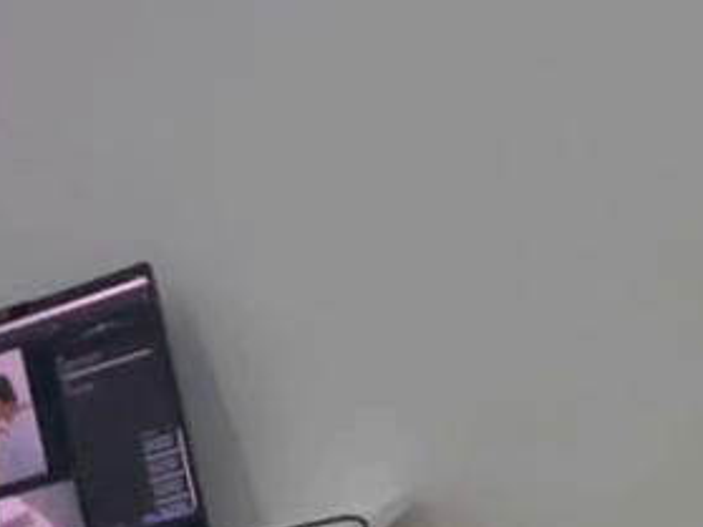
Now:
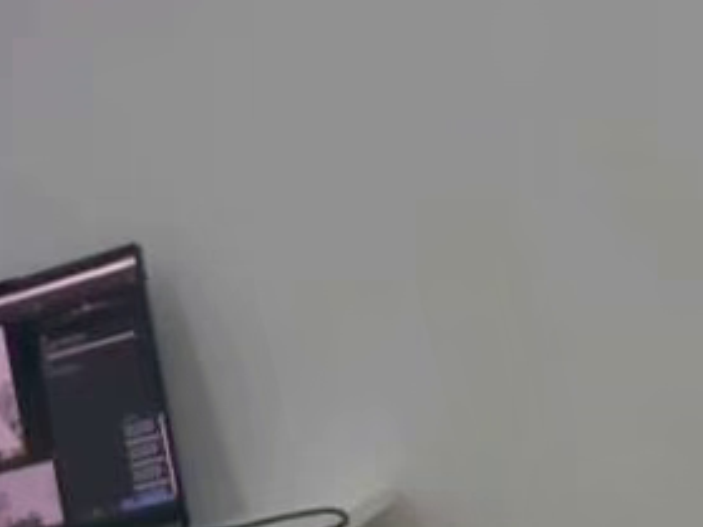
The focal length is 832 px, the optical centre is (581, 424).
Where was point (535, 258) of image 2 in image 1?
[541, 262]
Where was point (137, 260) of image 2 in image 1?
[148, 279]
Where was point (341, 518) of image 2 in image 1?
[361, 524]
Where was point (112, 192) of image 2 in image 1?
[122, 212]
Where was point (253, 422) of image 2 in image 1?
[269, 433]
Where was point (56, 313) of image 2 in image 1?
[73, 334]
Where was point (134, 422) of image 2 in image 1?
[153, 438]
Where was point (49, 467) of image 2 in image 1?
[70, 485]
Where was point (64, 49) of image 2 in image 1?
[70, 73]
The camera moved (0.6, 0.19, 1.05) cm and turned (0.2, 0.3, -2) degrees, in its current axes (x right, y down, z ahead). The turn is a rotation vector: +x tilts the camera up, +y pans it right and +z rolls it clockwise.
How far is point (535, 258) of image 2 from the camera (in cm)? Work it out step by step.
In image 1: (541, 262)
Lens distortion: small
Corrected for the turn = (541, 262) rotated by (-0.2, -0.3, 2) degrees = (542, 264)
Shift in x = 542 - 535 = 7 px, too small to triangulate
Depth ≈ 67.5 cm
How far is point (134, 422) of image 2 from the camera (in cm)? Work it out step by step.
In image 1: (153, 438)
Lens distortion: small
Corrected for the turn = (153, 438) rotated by (-0.2, -0.3, 2) degrees = (147, 426)
Shift in x = 147 - 134 = 13 px
Pixels from centre = 147 - 581 = -434 px
Depth = (focal length · move right - pixels from centre · move ahead) / shift = (832 · 0.6 - (-434) · 1.05) / 13 = (499.2 - (-455.7)) / 13 = 954.9 / 13 = 73.5 cm
